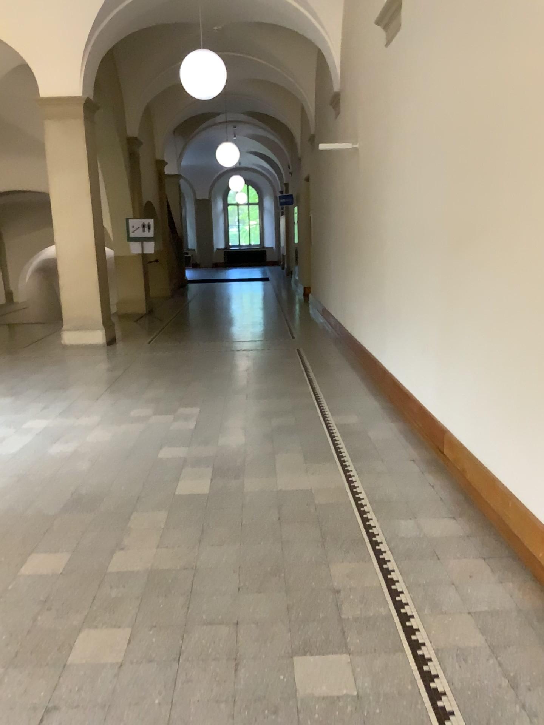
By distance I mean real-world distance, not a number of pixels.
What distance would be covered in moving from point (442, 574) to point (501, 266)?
146 cm

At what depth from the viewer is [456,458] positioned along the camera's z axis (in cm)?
353

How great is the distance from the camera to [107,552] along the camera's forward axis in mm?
2861

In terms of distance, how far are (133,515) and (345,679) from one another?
1.59m

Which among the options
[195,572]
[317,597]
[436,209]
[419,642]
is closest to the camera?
[419,642]

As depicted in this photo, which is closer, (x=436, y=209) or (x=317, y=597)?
(x=317, y=597)

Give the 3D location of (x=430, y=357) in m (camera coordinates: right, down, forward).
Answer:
(1.10, 0.02, 4.15)

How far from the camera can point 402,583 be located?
100 inches

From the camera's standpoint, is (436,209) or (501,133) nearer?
(501,133)

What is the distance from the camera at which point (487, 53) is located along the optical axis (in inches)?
117

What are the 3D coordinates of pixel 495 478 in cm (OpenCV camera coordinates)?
(113, 62, 303)

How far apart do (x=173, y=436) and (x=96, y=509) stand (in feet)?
4.00

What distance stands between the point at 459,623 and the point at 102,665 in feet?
4.29

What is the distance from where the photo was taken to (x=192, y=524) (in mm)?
3127

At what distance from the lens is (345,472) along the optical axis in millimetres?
3744

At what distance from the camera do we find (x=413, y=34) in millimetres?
4316

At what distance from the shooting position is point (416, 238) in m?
4.38

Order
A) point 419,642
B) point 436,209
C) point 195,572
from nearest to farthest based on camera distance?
point 419,642
point 195,572
point 436,209

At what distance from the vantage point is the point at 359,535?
2977 millimetres

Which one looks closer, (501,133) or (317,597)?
(317,597)

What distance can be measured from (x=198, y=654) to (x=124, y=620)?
1.20 ft

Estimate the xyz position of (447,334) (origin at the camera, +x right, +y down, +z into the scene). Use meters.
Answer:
(1.10, -0.13, 3.76)

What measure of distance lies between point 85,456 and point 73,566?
4.79ft
